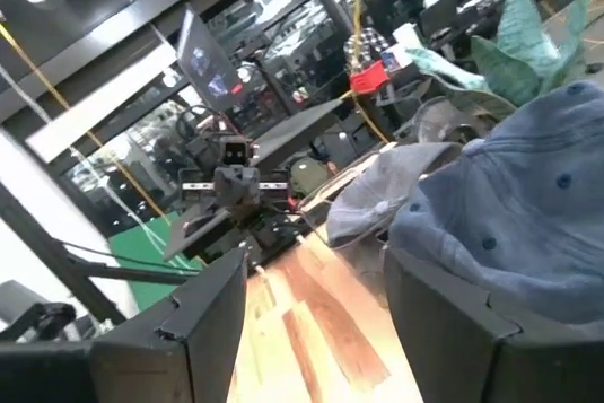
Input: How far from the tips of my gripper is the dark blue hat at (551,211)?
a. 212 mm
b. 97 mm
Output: a
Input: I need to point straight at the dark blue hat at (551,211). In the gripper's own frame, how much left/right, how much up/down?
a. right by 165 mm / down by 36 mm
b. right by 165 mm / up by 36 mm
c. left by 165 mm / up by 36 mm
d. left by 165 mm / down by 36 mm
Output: a
